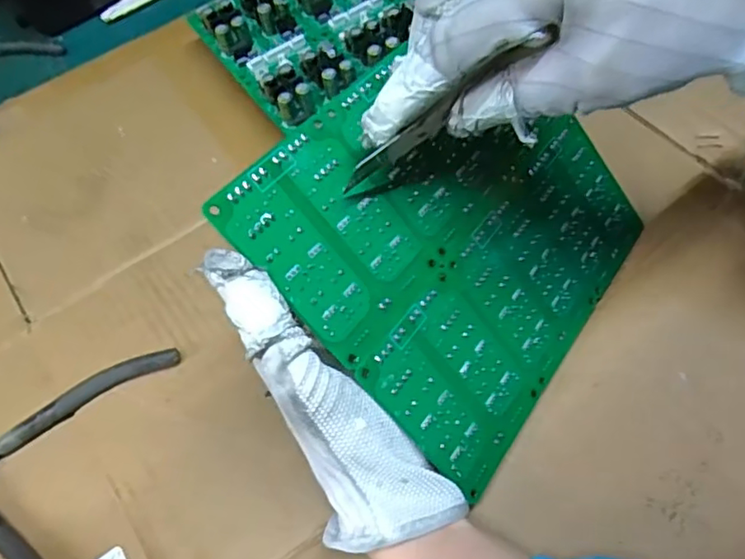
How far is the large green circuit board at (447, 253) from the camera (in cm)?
29.3
